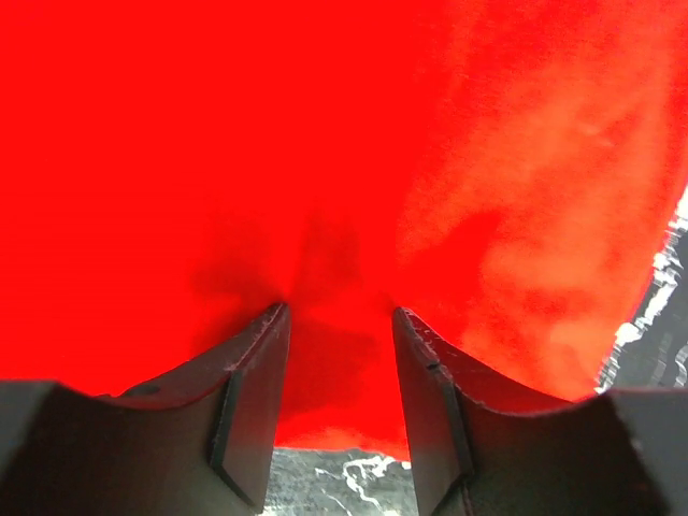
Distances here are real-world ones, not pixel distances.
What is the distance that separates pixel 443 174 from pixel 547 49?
55 millimetres

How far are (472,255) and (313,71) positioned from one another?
85 millimetres

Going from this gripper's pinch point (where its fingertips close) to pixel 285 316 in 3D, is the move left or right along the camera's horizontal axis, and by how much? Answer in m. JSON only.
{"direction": "left", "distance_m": 0.018}

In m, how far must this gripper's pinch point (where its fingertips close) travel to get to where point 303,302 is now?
0.014

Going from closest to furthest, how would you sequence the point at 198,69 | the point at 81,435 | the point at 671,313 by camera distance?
the point at 81,435
the point at 198,69
the point at 671,313

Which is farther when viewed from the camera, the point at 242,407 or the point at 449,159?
the point at 449,159

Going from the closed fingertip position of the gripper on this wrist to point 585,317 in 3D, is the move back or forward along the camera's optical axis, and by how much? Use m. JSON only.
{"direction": "forward", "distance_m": 0.023}

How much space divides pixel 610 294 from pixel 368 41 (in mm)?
137

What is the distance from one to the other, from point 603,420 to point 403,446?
146mm

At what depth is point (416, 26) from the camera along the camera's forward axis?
0.131 metres

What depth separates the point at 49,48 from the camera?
11.7 cm

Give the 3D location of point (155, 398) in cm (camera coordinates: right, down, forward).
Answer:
(-3.0, 2.1, 6.5)

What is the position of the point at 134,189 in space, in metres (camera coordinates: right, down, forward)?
(-0.067, -0.023, 0.133)

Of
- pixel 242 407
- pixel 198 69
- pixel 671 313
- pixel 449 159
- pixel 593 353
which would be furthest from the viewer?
pixel 671 313

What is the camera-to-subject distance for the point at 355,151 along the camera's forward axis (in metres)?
0.140

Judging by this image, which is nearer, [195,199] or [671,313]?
[195,199]

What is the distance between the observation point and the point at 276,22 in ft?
0.409

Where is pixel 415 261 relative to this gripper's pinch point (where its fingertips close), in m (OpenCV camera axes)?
(0.027, -0.019, 0.004)

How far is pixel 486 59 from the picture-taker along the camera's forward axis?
13.9 cm

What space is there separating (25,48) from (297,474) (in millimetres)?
180

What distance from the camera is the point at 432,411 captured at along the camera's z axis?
3.50 inches

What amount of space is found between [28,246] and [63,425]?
0.119 m

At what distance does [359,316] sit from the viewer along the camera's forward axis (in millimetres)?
156

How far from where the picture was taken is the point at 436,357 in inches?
3.80

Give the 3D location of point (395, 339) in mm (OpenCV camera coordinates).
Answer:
(18, 28, 150)

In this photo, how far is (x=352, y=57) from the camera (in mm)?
131

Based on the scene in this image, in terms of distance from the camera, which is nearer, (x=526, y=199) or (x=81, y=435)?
(x=81, y=435)
